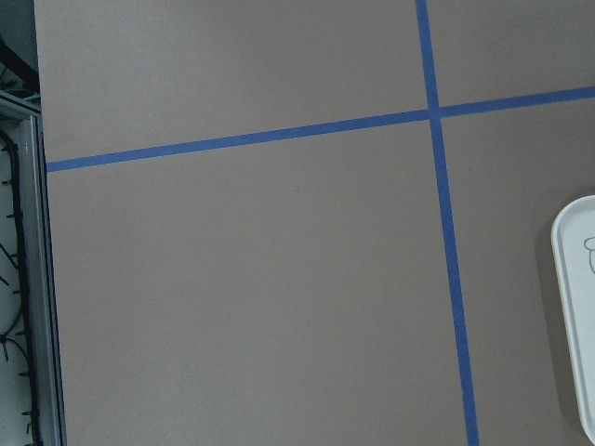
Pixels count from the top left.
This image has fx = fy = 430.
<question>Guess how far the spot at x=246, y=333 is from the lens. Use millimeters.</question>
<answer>Approximately 416 mm.</answer>
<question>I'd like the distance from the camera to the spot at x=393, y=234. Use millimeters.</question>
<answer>Approximately 400 mm.</answer>
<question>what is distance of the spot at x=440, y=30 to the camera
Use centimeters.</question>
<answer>Approximately 40.0 cm.</answer>
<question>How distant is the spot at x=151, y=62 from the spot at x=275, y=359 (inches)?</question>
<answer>Approximately 12.6 in.</answer>
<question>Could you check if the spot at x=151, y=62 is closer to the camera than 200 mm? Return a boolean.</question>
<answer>False</answer>
